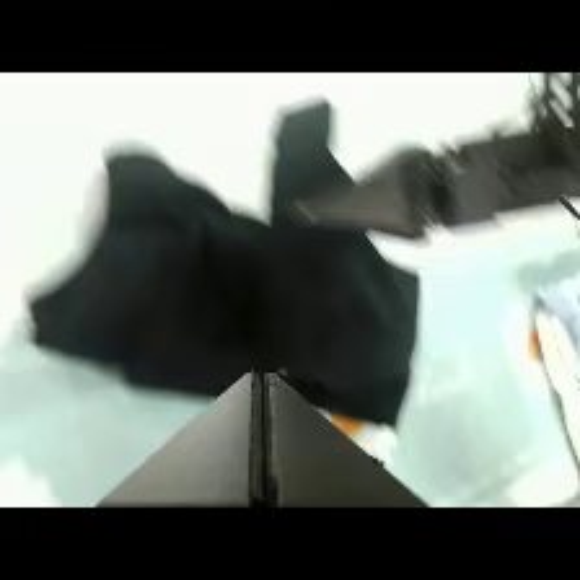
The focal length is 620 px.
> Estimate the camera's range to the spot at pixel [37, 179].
17.1 inches.
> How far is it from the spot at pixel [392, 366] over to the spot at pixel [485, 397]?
5.7 inches.
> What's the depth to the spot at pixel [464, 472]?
24.1 inches.
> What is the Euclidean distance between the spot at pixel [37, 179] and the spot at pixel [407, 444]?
15.4 inches.
